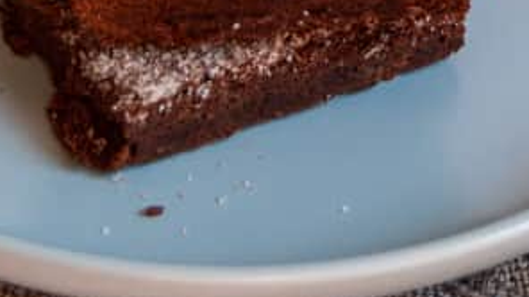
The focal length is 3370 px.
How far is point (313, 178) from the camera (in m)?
0.590
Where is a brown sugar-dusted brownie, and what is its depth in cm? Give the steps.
Location: (193, 77)
Opposite edges: (8, 42), (451, 52)
Apparent span = sqrt((451 - 8)^2 + (52 - 42)^2) = 443 px
Physical span: about 7.7 cm
Depth = focal length * physical span / apparent span = 3370 * 7.7 / 443 = 58.6 cm
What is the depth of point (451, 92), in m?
0.609
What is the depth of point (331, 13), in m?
0.590
